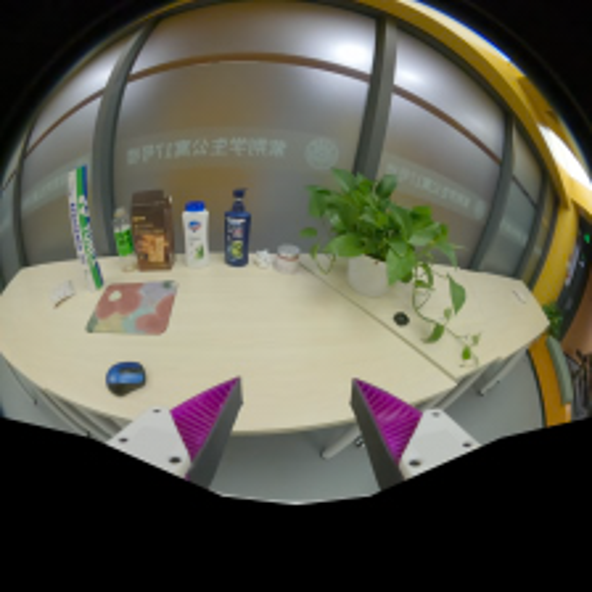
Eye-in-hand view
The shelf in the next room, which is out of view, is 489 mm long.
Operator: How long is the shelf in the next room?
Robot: The shelf in the next room is 489 mm long.
Operator: Please tell me the depth of the leafy plant @ (384,233) as seen from the camera. No need to be exact.
Robot: approx. 54 centimetres
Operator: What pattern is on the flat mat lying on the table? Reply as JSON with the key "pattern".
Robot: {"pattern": "floral"}
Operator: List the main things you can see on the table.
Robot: Potted plant, bottles, brown box, mat, computer mouse
Operator: What's the distance from my viewpoint to the pale table @ (252,331)? No need to be exact.
Robot: approx. 51 centimetres
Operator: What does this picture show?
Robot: A two-fingered gripper faces a pale table holding a leafy potted plant, several bottles, a brown box, a patterned mat and a computer mouse, with frosted glass panels behind.
